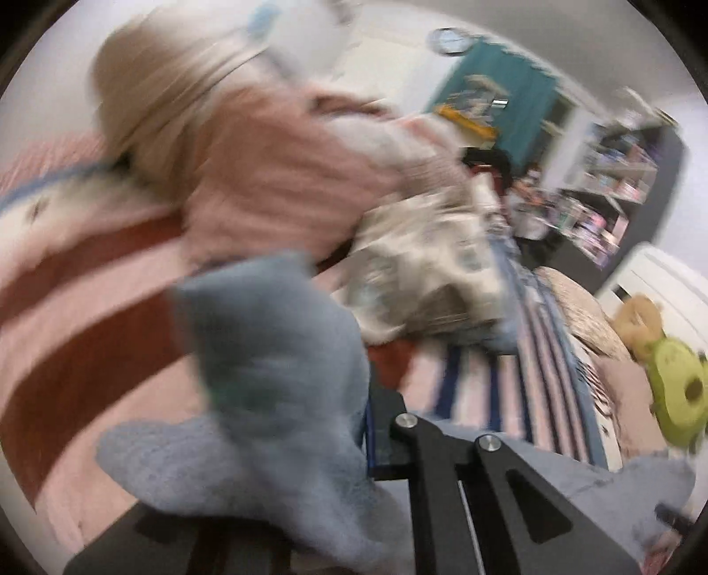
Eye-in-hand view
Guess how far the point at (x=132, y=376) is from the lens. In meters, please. Approx. 0.131 meters.
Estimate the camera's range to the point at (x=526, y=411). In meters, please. Approx. 0.292 meters.
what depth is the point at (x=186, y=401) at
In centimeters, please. Approx. 14.3 centimeters.
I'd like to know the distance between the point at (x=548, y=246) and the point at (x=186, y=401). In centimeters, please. Approx. 174.7 centimeters.
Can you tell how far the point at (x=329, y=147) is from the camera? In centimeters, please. Approx. 29.8 centimeters.
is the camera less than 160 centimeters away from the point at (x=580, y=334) Yes.
